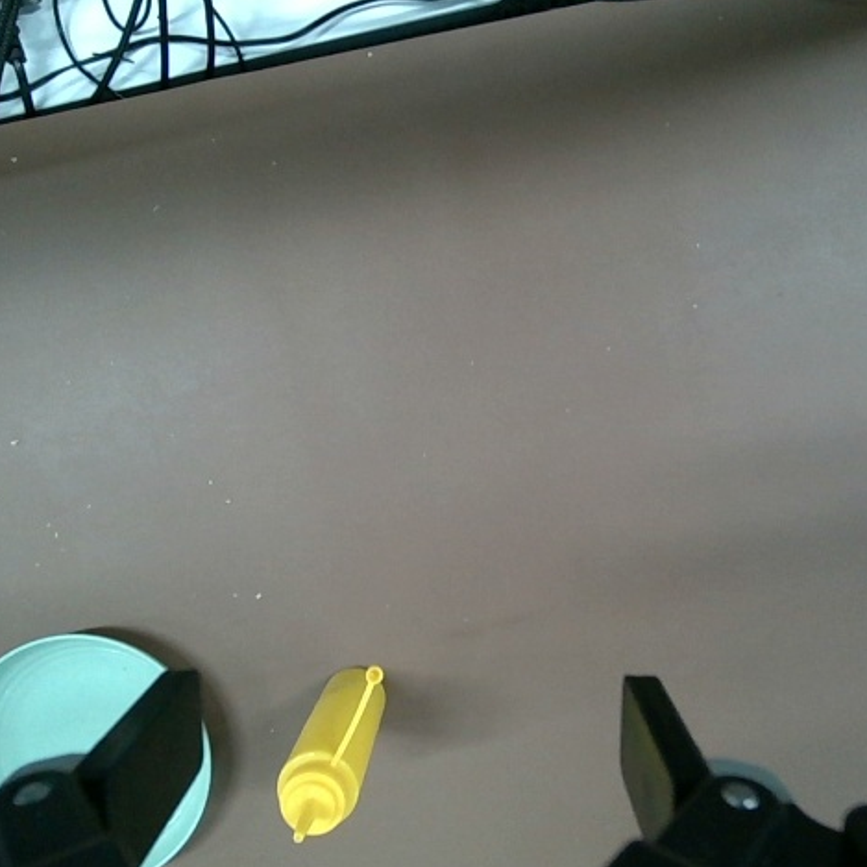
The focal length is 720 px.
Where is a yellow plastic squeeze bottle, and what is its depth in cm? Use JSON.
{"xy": [320, 779], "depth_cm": 40.6}
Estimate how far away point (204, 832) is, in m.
0.56
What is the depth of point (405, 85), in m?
0.54
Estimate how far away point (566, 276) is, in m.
0.54
